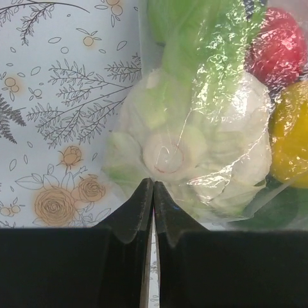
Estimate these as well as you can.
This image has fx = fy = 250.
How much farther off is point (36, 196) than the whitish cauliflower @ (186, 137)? 91 mm
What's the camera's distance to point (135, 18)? 224 mm
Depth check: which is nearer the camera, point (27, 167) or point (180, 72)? point (180, 72)
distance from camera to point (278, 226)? 239 mm
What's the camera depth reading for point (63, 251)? 32 mm
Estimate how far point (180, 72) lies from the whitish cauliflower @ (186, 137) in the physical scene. 44 mm
